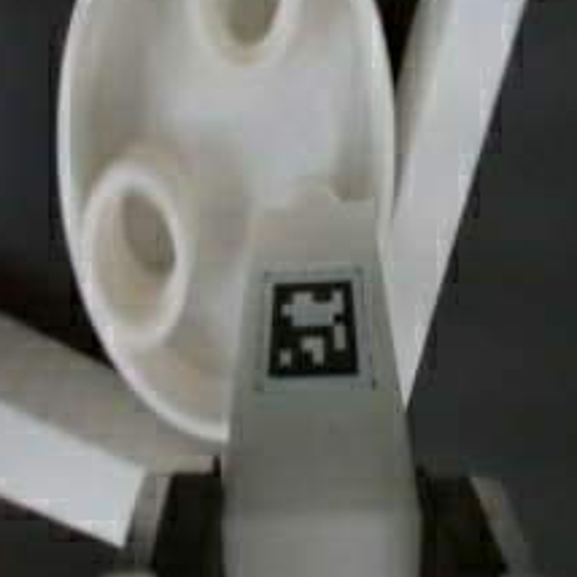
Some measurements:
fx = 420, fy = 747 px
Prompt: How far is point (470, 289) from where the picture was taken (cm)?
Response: 17.7 cm

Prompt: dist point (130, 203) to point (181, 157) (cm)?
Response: 2.2 cm

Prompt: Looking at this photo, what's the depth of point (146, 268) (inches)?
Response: 6.4 in

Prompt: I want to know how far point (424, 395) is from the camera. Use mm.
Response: 186 mm

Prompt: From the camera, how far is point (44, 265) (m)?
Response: 0.164 m

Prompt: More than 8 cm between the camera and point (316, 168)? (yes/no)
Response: yes

